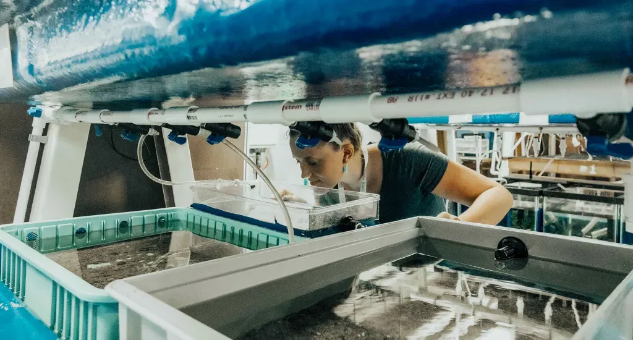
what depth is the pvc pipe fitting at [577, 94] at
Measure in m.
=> Approximately 0.510 m.
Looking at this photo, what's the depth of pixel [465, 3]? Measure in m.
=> Estimated at 0.434 m.
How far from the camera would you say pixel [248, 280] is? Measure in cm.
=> 74.4 cm, roughly.
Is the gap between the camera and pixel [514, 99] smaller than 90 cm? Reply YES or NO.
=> YES
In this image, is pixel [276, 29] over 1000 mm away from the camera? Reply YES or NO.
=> NO
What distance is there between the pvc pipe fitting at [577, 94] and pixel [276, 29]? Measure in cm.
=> They're about 31.7 cm apart.
